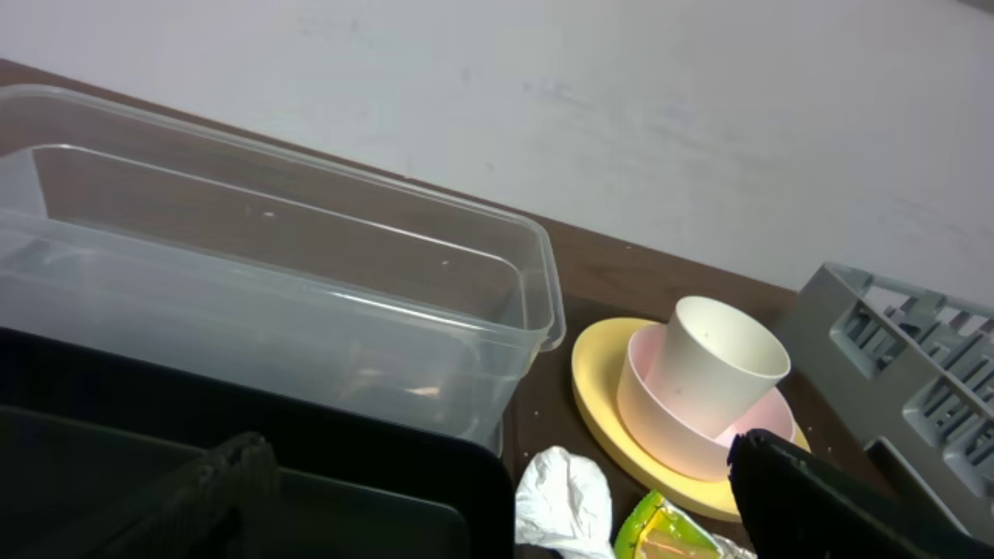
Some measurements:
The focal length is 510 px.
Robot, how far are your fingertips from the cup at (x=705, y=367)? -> roughly 0.237 metres
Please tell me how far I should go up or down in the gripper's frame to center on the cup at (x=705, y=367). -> down 0.105 metres
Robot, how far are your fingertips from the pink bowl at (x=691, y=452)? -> roughly 0.249 metres
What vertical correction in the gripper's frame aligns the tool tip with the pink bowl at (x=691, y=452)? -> down 0.155 metres
